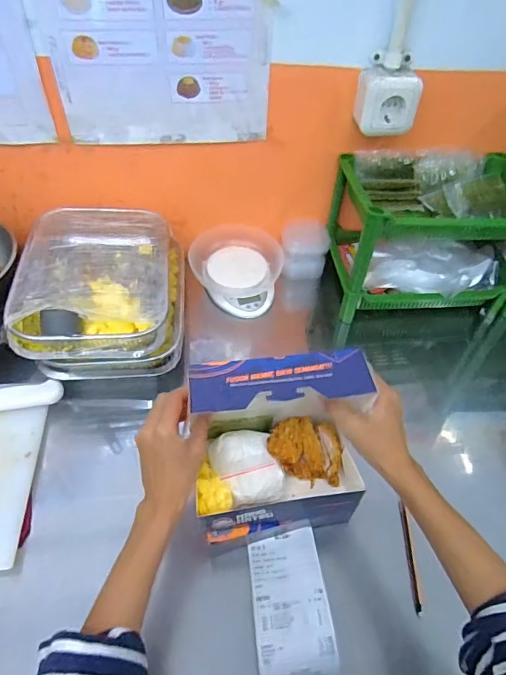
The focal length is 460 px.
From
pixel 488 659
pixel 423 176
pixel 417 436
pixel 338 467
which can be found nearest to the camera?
pixel 488 659

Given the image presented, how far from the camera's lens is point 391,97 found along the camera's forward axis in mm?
647

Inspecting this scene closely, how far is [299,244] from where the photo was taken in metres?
0.814

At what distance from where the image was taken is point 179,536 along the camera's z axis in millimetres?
575

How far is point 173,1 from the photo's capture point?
1.865ft

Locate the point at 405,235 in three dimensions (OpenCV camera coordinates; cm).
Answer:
(26.6, -17.8, 79.8)

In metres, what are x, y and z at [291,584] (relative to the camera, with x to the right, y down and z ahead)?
(0.042, 0.268, 0.496)

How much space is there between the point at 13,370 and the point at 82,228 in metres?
0.244

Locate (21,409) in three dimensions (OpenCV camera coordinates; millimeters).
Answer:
(-310, 96, 611)

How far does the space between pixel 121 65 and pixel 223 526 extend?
59.9cm

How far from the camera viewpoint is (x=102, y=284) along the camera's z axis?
28.14 inches

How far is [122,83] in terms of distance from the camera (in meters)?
0.631

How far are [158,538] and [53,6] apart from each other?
623 millimetres

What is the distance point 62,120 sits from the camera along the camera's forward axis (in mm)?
660

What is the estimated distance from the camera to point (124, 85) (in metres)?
0.633

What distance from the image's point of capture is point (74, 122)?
66.3 cm

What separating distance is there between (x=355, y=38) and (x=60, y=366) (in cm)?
61.2

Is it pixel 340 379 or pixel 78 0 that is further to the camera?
pixel 78 0

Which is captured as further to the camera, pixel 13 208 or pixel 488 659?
pixel 13 208

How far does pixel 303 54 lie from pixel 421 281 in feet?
1.297

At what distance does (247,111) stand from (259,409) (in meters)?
0.446

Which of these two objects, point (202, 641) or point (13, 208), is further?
point (13, 208)

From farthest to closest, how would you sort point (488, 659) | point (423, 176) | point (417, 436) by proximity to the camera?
point (417, 436)
point (423, 176)
point (488, 659)
